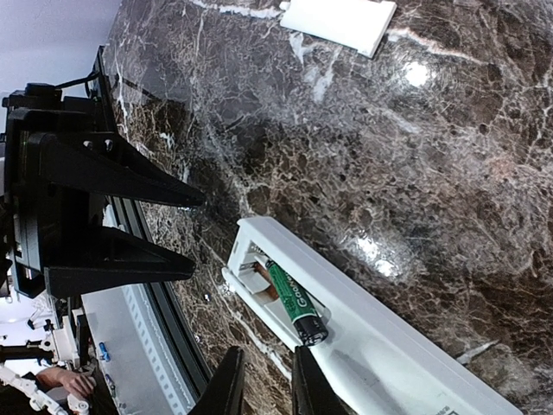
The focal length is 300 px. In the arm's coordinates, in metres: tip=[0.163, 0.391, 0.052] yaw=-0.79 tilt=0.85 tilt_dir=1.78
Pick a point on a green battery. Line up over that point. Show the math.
Green battery: at (308, 323)
Where the gripper would land: (333, 322)
Error right in the image ≈ 0.006 m (measured parallel to the ground, though from here the point appears left of the landing spot)
Error up in the image ≈ 0.011 m
Image right, in the arm's axes = (cos(yaw), sin(yaw)) = (cos(-0.79), sin(-0.79)) = (0.704, -0.710)
Image up, in the arm's axes = (-sin(yaw), cos(yaw)) = (0.710, 0.704)
Move = error right · image right + error up · image up = 0.006 · (0.704, -0.710) + 0.011 · (0.710, 0.704) = (0.012, 0.003) m
Target = tip + move = (0.163, 0.391) + (0.012, 0.003) = (0.175, 0.394) m
Distance to move = √(0.012² + 0.003²) = 0.012 m
Lined up to begin with (within 0.02 m)? 0.012 < 0.02, so yes
